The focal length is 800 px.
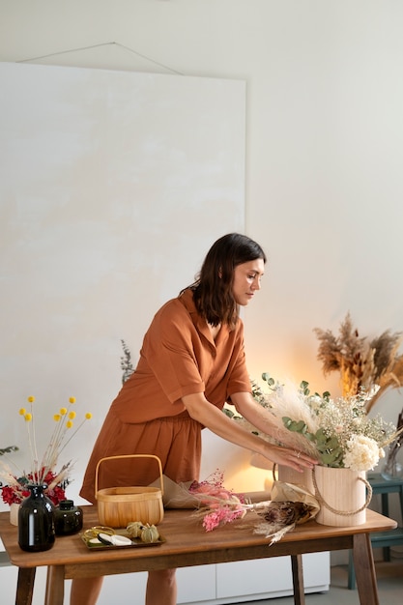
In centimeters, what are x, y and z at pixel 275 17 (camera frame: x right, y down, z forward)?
(40, -152, 426)

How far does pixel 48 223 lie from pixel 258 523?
2.04 meters

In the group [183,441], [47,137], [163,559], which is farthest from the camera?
[47,137]

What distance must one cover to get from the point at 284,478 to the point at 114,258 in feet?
5.81

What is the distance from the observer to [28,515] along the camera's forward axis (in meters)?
2.12

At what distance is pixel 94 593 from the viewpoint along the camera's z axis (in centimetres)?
262

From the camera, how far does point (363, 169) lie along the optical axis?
4.46 m

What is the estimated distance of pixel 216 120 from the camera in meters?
4.11

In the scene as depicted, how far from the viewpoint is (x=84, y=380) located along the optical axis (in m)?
3.92

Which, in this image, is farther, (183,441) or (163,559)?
(183,441)

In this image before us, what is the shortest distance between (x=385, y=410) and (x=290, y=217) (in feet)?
4.07

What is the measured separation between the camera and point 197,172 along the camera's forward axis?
4.10 m

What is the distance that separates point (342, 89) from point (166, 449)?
2526mm

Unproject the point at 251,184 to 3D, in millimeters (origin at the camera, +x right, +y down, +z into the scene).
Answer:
(267, -628, 4230)

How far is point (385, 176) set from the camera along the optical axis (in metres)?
4.51

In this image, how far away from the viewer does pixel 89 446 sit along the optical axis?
3.93 meters

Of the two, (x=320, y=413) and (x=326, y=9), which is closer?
(x=320, y=413)

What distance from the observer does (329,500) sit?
2.39 meters

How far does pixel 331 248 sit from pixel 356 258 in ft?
0.54

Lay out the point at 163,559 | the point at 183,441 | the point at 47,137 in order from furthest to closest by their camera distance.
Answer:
the point at 47,137 → the point at 183,441 → the point at 163,559

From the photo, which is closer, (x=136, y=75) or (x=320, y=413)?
(x=320, y=413)

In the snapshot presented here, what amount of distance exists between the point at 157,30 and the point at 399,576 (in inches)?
124

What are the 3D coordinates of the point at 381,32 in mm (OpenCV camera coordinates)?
(1010, -1518, 4480)
